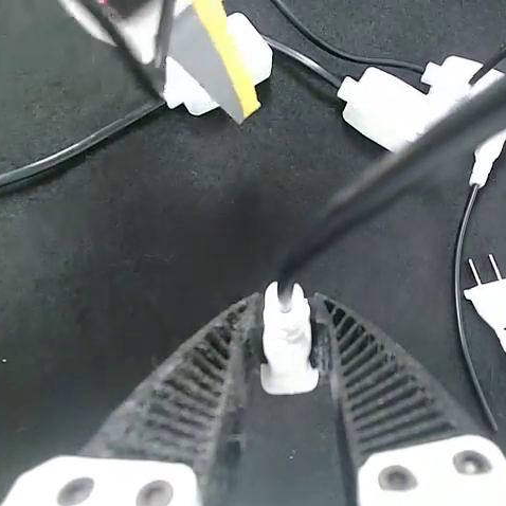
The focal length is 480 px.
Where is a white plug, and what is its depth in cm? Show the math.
Location: (287, 361)
Edge pixels: (263, 338), (311, 338)
Apparent size = 311 - 263 = 48 px
True size ~ 1.3 cm
Distance from the camera = focal length * true size / apparent size = 480 * 1.3 / 48 = 13.0 cm
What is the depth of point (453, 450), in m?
0.079
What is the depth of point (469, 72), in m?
0.252
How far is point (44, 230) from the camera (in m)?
0.213
